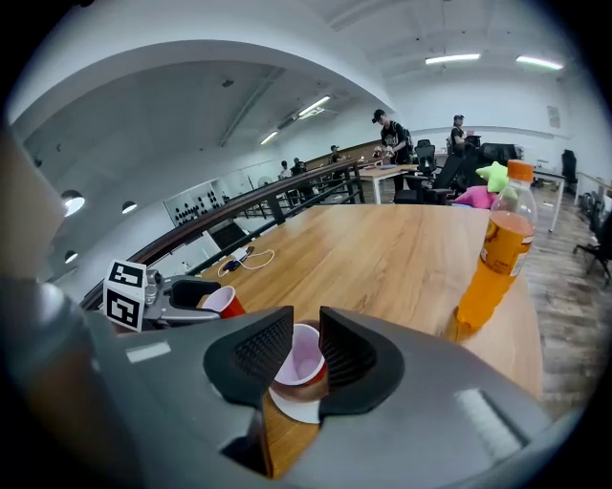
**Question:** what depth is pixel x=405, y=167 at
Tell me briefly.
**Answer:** The camera sees pixel x=405, y=167 at a depth of 174 cm.

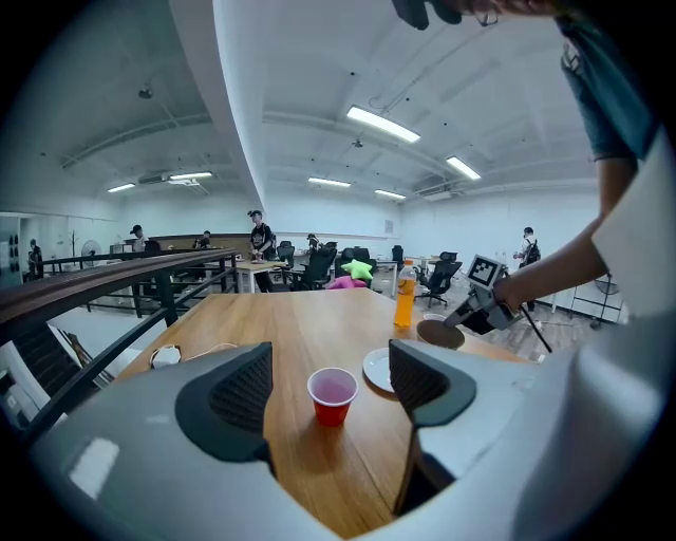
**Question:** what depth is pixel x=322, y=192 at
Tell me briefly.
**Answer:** The camera sees pixel x=322, y=192 at a depth of 581 cm.

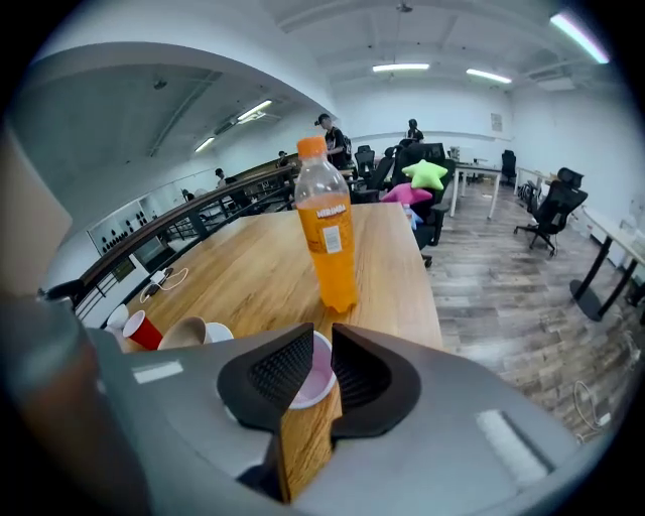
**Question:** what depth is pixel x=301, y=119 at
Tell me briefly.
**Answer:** The camera sees pixel x=301, y=119 at a depth of 433 cm.

